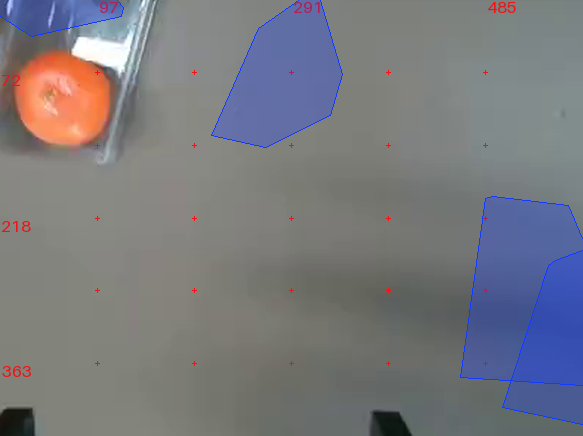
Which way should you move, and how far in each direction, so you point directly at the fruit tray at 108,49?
Go 11.2 cm to the left and 16.9 cm up.
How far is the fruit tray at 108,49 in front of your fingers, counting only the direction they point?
Looks like 37.8 cm.
